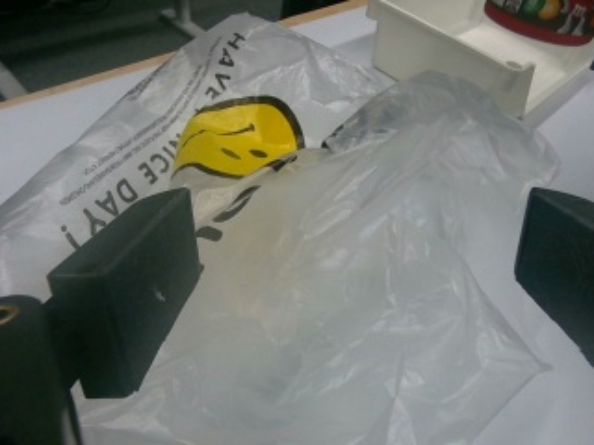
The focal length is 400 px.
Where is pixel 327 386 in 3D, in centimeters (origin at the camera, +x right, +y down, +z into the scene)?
(1.5, 7.6, 18.5)

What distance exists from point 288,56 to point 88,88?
0.226 metres

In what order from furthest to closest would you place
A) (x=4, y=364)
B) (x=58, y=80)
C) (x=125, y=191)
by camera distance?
1. (x=58, y=80)
2. (x=125, y=191)
3. (x=4, y=364)

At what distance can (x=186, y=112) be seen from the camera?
30.3 cm

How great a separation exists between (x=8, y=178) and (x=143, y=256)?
1.023 feet

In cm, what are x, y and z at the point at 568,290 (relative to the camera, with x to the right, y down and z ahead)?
(5.7, 1.4, 8.0)

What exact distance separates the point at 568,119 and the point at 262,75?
0.401m

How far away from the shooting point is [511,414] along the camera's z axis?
23.1 cm

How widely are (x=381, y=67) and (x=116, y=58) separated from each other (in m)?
1.523

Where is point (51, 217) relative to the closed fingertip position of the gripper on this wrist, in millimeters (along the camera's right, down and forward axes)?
(-149, -4, 113)

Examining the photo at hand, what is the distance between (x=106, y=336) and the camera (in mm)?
67

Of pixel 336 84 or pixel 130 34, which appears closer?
pixel 336 84

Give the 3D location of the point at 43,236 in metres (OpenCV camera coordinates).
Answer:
(-0.129, 0.007, 0.218)

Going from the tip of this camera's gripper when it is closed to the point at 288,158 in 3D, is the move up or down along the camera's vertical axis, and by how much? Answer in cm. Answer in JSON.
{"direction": "up", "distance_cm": 3.6}

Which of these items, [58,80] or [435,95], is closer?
[435,95]

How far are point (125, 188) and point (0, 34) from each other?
1920 mm

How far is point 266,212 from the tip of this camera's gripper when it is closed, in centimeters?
10.6

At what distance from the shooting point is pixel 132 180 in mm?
263

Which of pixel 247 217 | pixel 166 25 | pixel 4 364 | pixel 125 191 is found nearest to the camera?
pixel 4 364

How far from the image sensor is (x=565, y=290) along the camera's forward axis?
81mm

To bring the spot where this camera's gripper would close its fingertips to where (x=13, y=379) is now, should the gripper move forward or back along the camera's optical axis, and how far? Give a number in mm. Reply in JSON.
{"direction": "back", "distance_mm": 59}

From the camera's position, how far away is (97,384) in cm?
6.9

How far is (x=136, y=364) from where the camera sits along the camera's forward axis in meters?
0.073

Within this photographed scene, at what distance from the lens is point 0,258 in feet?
0.675

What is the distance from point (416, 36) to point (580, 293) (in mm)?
415

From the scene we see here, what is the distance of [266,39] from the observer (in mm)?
311

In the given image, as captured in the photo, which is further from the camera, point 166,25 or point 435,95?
point 166,25
